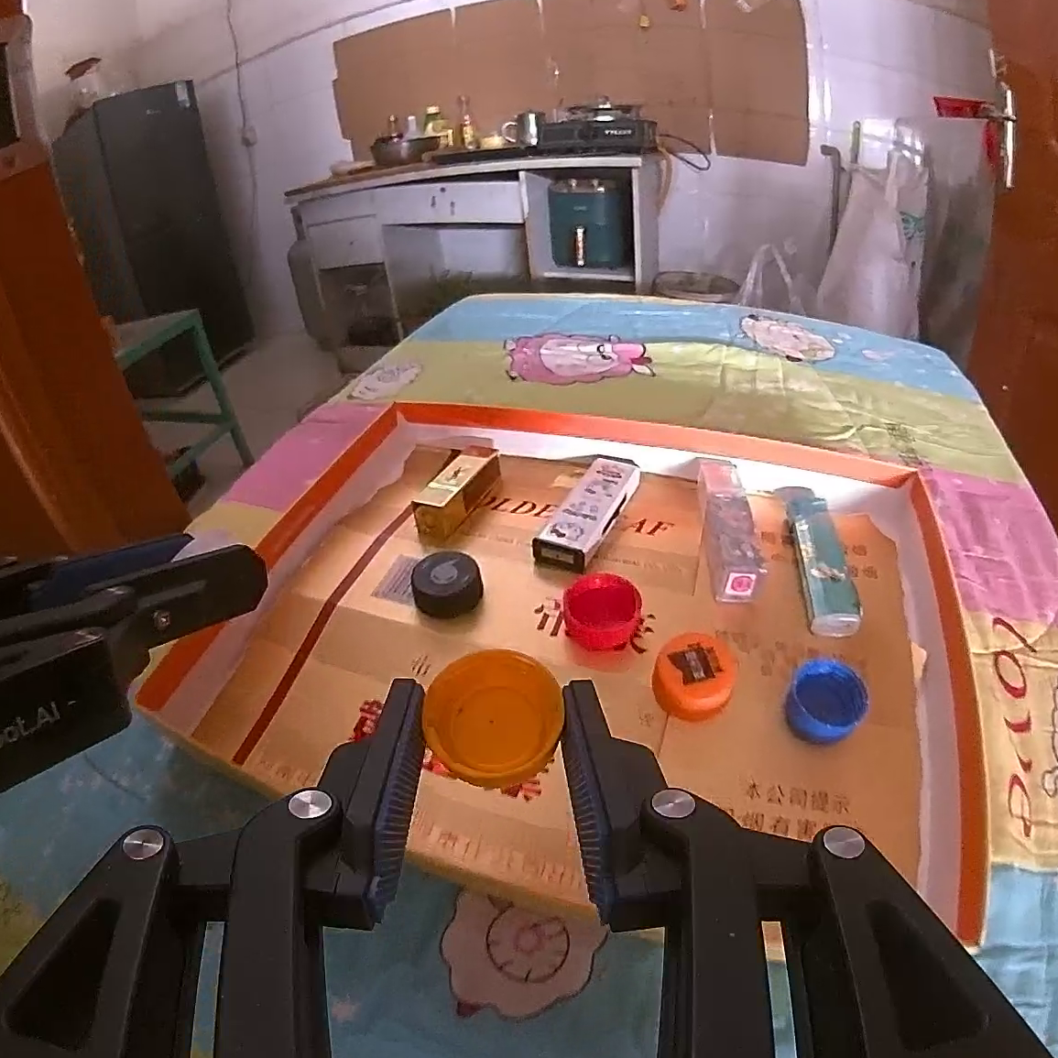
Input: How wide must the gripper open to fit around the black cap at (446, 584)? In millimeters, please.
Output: Approximately 29 millimeters.
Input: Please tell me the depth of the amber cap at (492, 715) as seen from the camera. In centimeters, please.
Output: 11.4 centimeters or so.
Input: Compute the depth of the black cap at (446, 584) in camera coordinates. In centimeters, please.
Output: The black cap at (446, 584) sits about 23.0 centimeters away.
